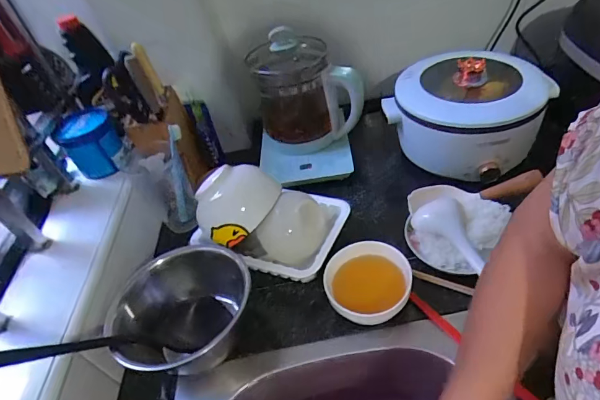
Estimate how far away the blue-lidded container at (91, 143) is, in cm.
65.6
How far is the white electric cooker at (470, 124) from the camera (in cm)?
70.7
